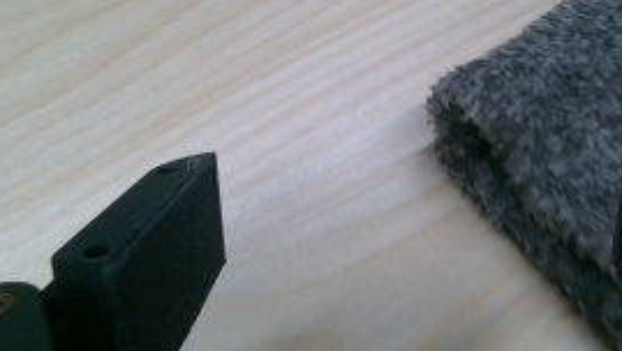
- Camera-to-point (153, 243) range in mm? A rough figure will do. Reply in plain English.
- 76mm or so.
- Where along the depth axis is point (553, 197), counting from the camera in mm? A rough figure will do. Reply in plain English.
- Roughly 125mm from the viewpoint.
- please estimate depth for point (528, 199)
I need it in mm. A rough figure will do. Reply in plain English.
- Looks like 129mm.
